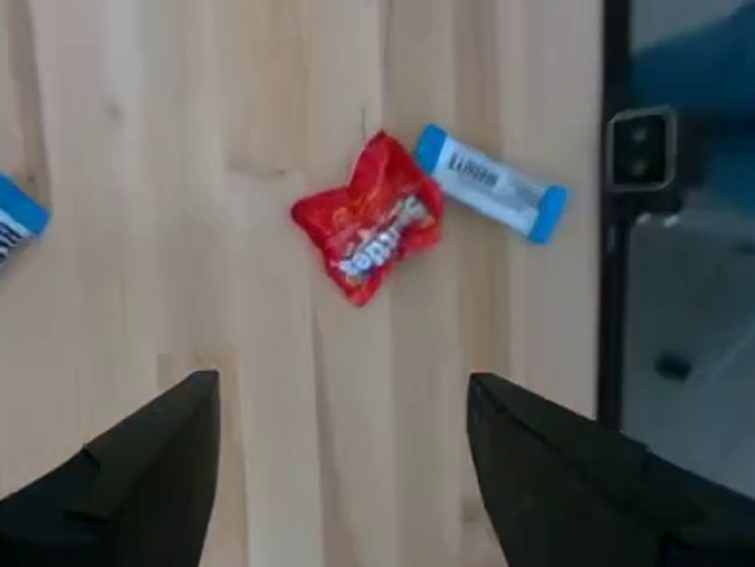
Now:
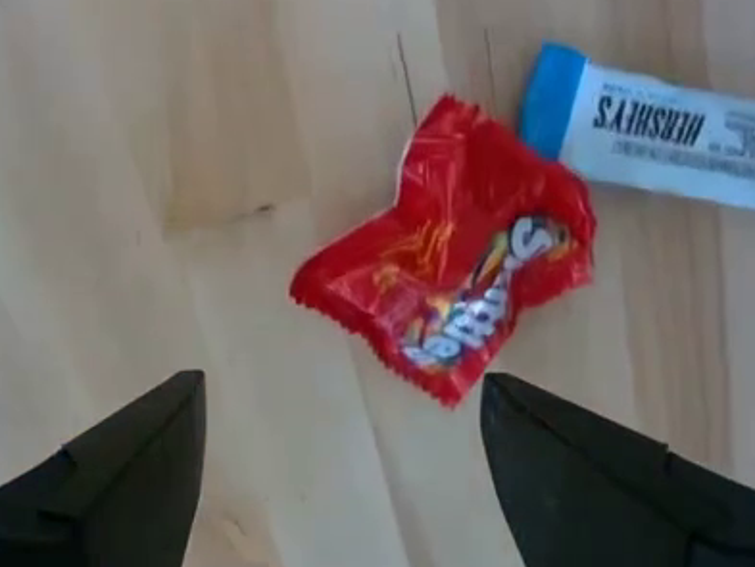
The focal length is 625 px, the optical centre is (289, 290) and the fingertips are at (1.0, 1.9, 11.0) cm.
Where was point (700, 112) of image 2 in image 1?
[497, 173]
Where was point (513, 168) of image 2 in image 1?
[410, 171]
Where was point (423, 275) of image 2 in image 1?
[358, 216]
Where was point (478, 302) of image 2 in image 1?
[384, 233]
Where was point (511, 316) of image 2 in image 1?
[400, 249]
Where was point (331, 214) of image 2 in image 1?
[314, 184]
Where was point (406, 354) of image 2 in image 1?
[341, 267]
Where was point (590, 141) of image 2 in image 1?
[445, 174]
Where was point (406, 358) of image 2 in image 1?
[341, 270]
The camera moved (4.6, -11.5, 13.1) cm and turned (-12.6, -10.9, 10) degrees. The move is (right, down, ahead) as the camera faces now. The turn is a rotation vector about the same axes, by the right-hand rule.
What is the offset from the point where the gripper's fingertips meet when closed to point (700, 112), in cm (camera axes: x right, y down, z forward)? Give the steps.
Match in image 1: (497, 173)
Lens distortion: small
Corrected for the turn = (497, 173) rotated by (12.6, 10.9, -10) degrees = (622, -49)
Disparity in y = -49 - 112 = -161 px
Pixels from centre = -49 - 290 = -339 px
Depth = (focal length · move down - pixels from centre · move ahead) / disparity = (625 · (-11.5) - (-339) · 13.1) / (-161) = (-7187.5 - (-4440.9)) / (-161) = -2746.6 / (-161) = 17.1 cm
Right of the camera ≈ 11.4 cm
Down from the camera ≈ -4.9 cm
Offset = (right, down, depth) - fingertips = (11.4, -4.9, 17.1) - (1.0, 1.9, 11.0) = (10.4, -6.8, 6.1) cm
Is that point where the fingertips would close? no
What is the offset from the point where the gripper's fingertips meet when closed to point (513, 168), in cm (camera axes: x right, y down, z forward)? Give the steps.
Match in image 1: (410, 171)
Lens distortion: small
Corrected for the turn = (410, 171) rotated by (12.6, 10.9, -10) degrees = (515, -25)
Disparity in y = -25 - 168 = -193 px
Pixels from centre = -25 - 290 = -315 px
Depth = (focal length · move down - pixels from centre · move ahead) / disparity = (625 · (-11.5) - (-315) · 13.1) / (-193) = (-7187.5 - (-4126.5)) / (-193) = -3061 / (-193) = 15.9 cm
Right of the camera = (x - centre x) · depth / focal length = (513 - 289) · 15.9 / 625 = 5.7 cm
Down from the camera = (y - centre y) · depth / focal length = (168 - 290) · 15.9 / 625 = -3.1 cm
Offset = (right, down, depth) - fingertips = (5.7, -3.1, 15.9) - (1.0, 1.9, 11.0) = (4.7, -5.0, 4.9) cm
Is that point where the fingertips would close? no
